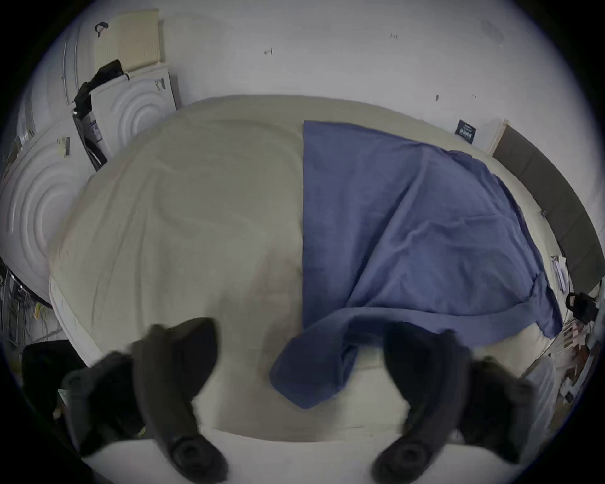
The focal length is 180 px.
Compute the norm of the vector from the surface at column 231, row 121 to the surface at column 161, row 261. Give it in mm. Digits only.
420
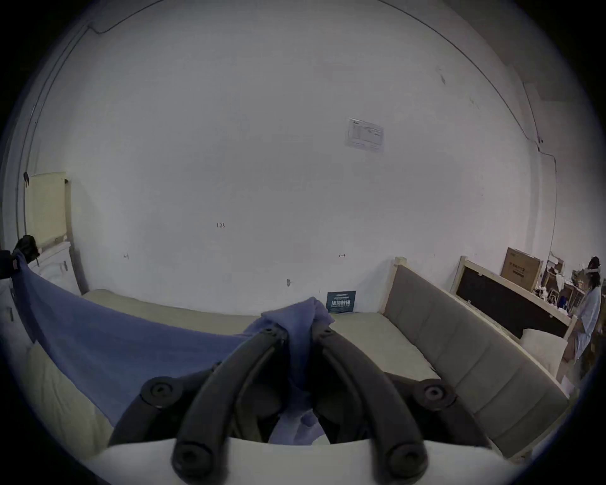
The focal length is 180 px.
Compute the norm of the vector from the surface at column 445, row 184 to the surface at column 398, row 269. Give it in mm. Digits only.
703
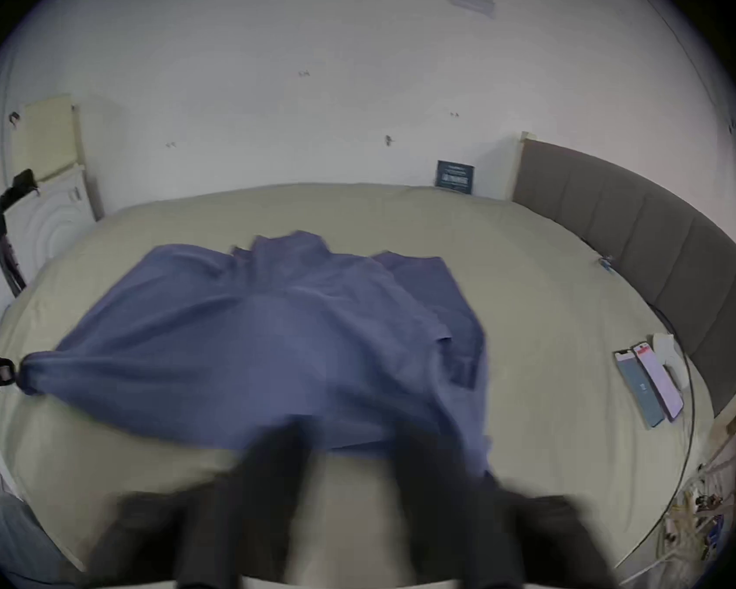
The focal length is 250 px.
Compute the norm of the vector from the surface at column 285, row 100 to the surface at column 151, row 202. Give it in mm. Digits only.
862
